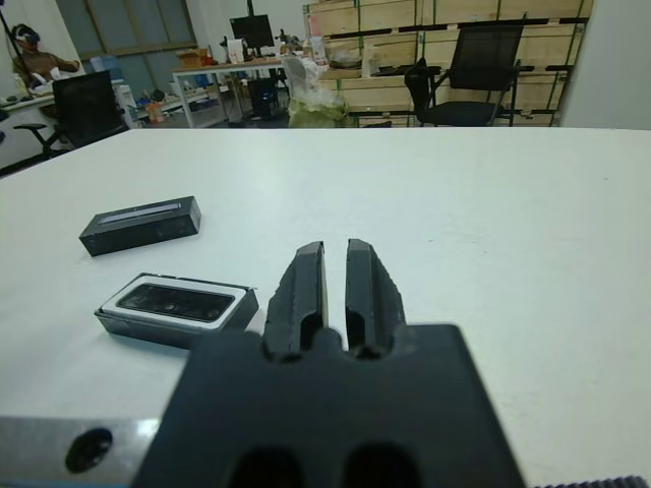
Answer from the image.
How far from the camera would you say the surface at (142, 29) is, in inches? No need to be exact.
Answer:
The camera is 145 in from the surface at (142, 29).
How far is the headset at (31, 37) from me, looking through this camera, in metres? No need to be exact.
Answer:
The camera is 2.65 m from the headset at (31, 37).
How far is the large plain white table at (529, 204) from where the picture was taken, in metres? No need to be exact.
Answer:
Approximately 0.34 m.
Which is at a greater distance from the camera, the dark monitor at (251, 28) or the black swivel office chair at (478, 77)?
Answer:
Farther: the dark monitor
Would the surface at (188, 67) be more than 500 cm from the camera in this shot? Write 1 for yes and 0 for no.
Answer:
0
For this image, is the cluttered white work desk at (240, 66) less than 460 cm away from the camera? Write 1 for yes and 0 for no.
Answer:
1
